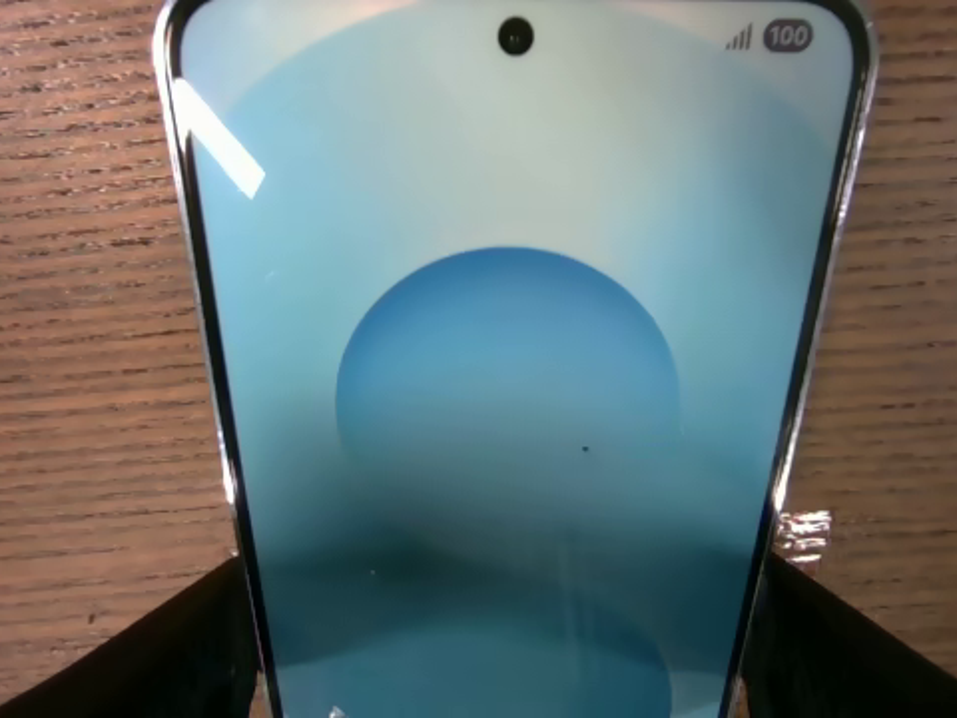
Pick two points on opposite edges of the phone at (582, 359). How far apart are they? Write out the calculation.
Physical span ≈ 7.2 cm
Edges: (208, 359), (808, 359)
Span in pixels = 808 − 208 = 600 px
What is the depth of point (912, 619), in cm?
10.5
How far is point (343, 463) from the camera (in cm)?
8.1
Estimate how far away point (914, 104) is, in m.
0.076
